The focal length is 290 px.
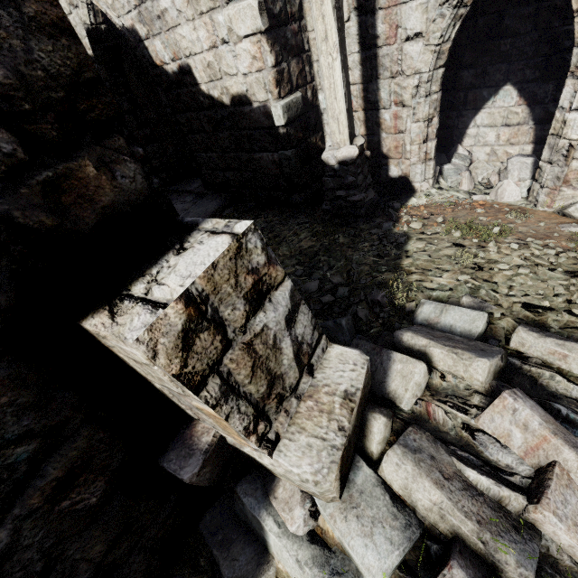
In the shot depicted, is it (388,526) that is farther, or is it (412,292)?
(412,292)

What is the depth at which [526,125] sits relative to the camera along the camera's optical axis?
6.38 m

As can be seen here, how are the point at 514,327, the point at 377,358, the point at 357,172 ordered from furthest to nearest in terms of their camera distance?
the point at 357,172, the point at 514,327, the point at 377,358

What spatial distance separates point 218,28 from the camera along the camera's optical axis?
175 inches

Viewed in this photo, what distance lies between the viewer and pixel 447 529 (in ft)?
4.84

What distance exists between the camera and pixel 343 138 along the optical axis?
424 centimetres

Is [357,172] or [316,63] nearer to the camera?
[357,172]

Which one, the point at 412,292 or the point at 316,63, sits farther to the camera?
the point at 316,63

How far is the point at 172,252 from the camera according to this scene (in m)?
1.40

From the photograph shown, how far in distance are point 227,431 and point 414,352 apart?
1652 mm

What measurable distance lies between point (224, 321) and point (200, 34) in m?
5.57

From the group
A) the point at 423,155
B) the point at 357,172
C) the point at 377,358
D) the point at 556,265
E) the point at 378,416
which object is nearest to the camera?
the point at 378,416

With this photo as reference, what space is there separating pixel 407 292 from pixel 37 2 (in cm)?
333

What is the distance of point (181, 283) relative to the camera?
3.96 ft

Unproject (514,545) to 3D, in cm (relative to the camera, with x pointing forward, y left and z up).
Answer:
(135, -105, -120)

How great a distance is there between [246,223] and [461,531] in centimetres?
185

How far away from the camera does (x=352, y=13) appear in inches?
168

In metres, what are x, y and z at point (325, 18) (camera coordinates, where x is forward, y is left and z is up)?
(3.37, -0.43, 3.16)

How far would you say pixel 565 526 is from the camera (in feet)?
4.39

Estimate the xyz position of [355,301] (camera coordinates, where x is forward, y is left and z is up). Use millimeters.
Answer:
(3365, -773, -142)

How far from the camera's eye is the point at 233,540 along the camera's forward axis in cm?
190

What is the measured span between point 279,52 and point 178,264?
4712mm

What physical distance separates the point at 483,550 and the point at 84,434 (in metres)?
1.97
